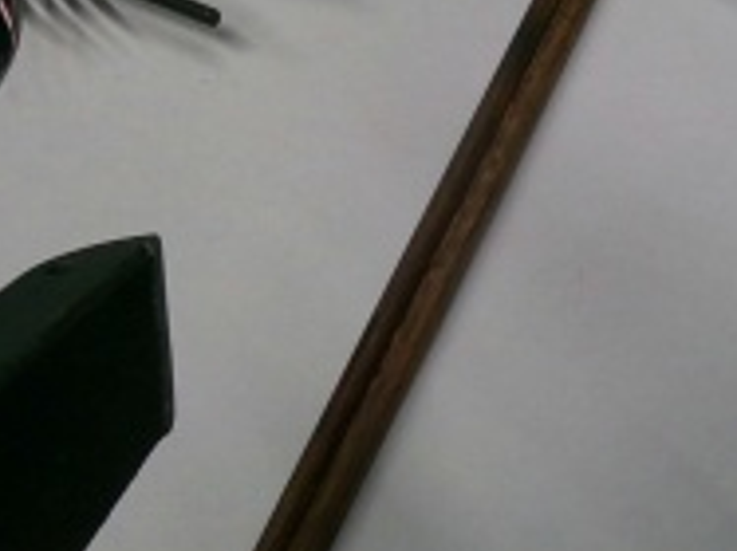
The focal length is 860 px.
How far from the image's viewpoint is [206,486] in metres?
0.147

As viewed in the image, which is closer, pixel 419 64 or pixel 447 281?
pixel 447 281

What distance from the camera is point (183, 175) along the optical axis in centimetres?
18.9

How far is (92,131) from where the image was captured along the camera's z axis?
20.3cm

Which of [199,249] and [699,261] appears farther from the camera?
[199,249]

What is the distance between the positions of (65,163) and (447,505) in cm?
11.8

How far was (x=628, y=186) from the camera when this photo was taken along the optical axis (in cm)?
16.3

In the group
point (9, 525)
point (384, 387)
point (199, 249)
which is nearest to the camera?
point (9, 525)

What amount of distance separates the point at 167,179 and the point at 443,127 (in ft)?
0.197

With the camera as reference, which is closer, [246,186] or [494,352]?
[494,352]

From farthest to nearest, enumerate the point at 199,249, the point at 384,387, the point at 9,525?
1. the point at 199,249
2. the point at 384,387
3. the point at 9,525

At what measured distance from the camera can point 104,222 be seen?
0.186 m

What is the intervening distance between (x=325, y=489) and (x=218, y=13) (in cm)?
12.7

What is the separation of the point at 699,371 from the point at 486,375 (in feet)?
0.117

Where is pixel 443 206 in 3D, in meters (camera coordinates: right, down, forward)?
(0.015, -0.014, 0.167)

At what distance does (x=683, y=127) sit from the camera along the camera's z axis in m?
0.168

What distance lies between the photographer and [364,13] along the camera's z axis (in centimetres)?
20.9

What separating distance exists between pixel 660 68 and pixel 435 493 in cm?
10.4

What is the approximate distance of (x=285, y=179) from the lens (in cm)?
18.2

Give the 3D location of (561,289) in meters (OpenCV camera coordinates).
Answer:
(0.035, 0.002, 0.153)

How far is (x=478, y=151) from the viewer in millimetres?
174

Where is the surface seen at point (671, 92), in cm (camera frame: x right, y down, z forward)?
(6.5, -3.9, 17.4)

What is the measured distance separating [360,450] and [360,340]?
0.068 ft
